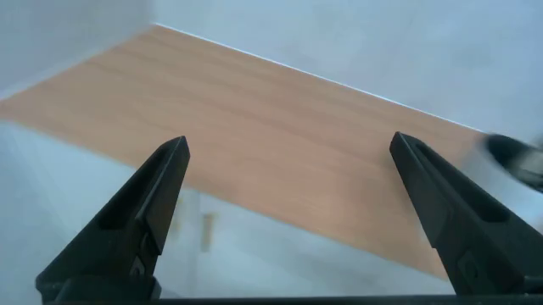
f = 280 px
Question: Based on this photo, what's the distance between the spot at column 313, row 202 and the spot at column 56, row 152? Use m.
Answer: 0.536 m.

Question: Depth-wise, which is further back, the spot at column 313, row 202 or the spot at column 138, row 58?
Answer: The spot at column 138, row 58.

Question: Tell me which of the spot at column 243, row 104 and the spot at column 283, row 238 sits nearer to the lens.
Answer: The spot at column 283, row 238.

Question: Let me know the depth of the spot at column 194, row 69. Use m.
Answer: 0.759 m.

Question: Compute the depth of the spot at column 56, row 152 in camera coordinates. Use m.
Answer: 0.559 m.

